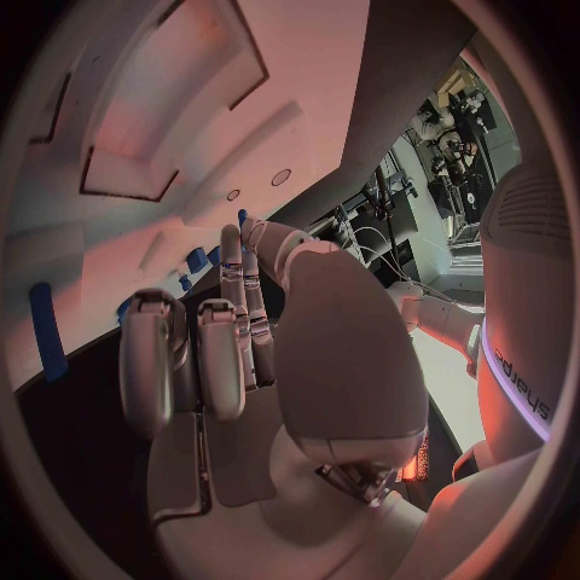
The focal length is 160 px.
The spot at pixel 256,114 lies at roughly 72 mm from the camera.
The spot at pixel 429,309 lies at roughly 339 mm from the camera.
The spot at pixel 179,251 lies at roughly 145 mm from the camera.
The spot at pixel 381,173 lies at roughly 557 mm from the camera.
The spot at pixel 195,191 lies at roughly 99 mm from the camera.
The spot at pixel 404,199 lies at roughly 1077 mm from the camera.
